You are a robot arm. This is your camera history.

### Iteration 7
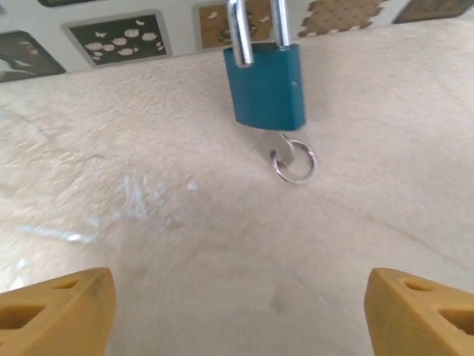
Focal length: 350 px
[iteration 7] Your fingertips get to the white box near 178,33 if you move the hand 21 mm left, 58 mm up and 51 mm forward.

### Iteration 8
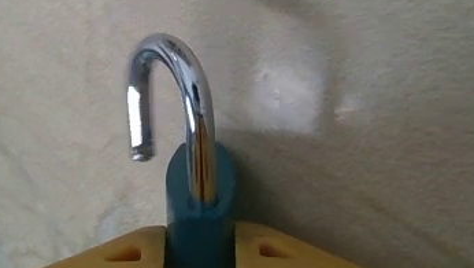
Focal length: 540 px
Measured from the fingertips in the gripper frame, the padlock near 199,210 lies 1 mm left, 15 mm up and 6 mm back.
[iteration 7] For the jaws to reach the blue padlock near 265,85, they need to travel 7 mm right, 46 mm up and 32 mm forward.
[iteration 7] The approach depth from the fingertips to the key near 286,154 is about 43 mm.
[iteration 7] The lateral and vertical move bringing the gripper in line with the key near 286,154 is 16 mm right and 19 mm up.
